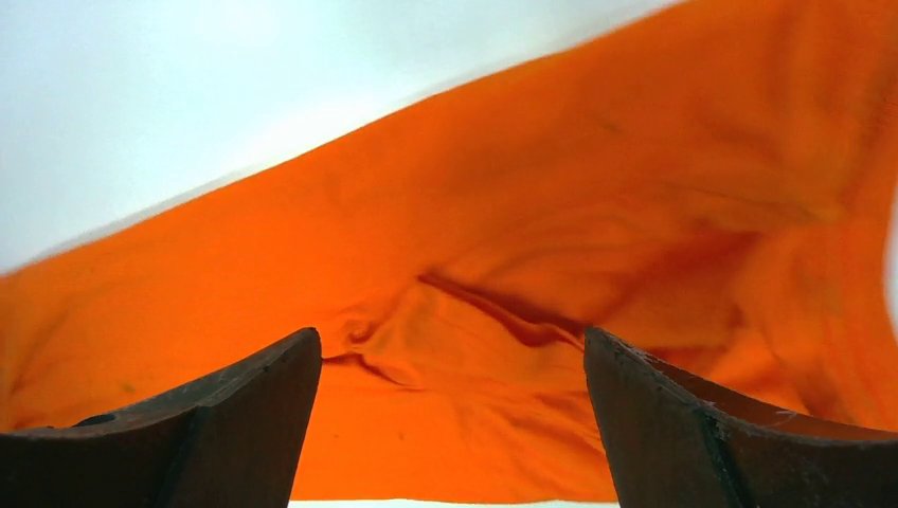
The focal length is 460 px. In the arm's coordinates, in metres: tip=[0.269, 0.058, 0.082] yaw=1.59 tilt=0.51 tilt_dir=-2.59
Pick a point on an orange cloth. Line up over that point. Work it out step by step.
Orange cloth: pixel (638, 187)
Spot straight below the gripper: (492, 267)
Error right in the image ≈ 0.056 m
Error up in the image ≈ 0.040 m
Image right, in the arm's axes = (cos(yaw), sin(yaw)) = (cos(1.59), sin(1.59)) = (-0.019, 1.000)
Image up, in the arm's axes = (-sin(yaw), cos(yaw)) = (-1.000, -0.019)
Move = error right × image right + error up × image up = 0.056 × (-0.019, 1.000) + 0.040 × (-1.000, -0.019) = (-0.041, 0.055) m
Target = tip + move = (0.269, 0.058) + (-0.041, 0.055) = (0.228, 0.113) m
Distance to move = √((-0.041)² + 0.055²) = 0.069 m
Lined up before the move (within 0.02 m)? 0.069 ≥ 0.02, so no
